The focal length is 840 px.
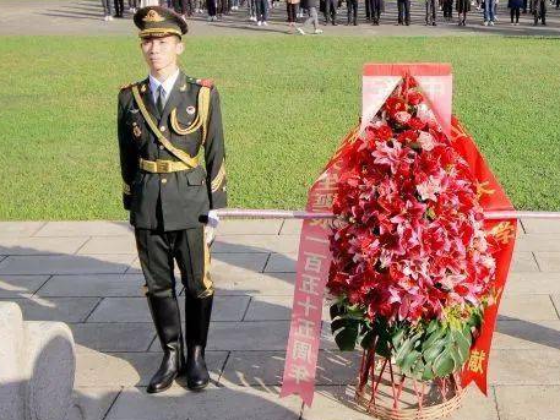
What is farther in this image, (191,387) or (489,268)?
(191,387)

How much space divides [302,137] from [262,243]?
11.4ft

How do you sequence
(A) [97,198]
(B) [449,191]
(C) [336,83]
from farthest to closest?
(C) [336,83] > (A) [97,198] > (B) [449,191]

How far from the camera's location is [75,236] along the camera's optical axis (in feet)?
25.1

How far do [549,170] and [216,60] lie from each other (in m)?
9.60

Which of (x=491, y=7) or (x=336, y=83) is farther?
(x=491, y=7)

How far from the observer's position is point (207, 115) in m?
4.85

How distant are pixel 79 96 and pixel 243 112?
309 centimetres

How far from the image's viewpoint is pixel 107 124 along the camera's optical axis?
11.8 metres

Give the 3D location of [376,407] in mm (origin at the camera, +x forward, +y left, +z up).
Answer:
(4591, -528, -1048)

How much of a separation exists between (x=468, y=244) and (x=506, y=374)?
1238mm

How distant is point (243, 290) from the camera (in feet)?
20.8

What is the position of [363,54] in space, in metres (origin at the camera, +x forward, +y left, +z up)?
(17.15, -1.72, 3.22)

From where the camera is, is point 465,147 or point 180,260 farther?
point 180,260

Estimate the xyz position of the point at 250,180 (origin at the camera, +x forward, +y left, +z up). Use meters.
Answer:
(8.75, 0.28, 0.31)

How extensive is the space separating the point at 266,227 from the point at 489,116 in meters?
4.79

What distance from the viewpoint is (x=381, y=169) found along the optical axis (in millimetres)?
4041

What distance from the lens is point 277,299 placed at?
6.16 metres

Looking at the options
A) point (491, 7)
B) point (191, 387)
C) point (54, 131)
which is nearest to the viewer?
point (191, 387)

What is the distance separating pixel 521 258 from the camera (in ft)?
21.4

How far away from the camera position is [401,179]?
3981 millimetres

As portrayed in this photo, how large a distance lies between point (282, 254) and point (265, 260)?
18 centimetres

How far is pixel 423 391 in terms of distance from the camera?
15.2ft
